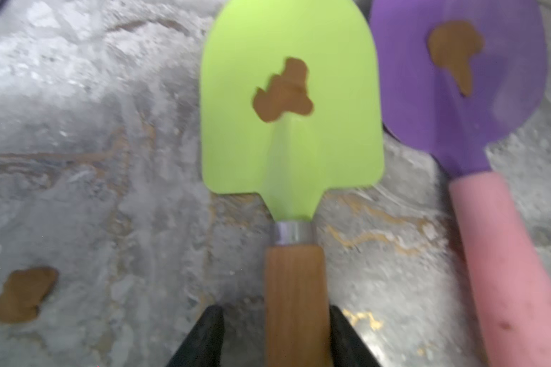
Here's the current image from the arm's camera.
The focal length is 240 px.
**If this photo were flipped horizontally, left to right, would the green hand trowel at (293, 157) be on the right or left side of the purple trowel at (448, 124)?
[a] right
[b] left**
a

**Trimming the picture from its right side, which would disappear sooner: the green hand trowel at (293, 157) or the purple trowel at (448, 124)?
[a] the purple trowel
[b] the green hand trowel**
a

